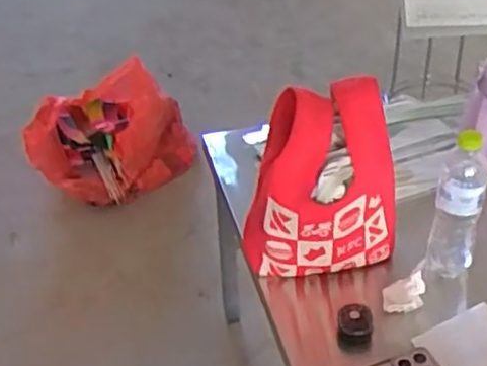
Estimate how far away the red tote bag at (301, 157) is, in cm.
95.4
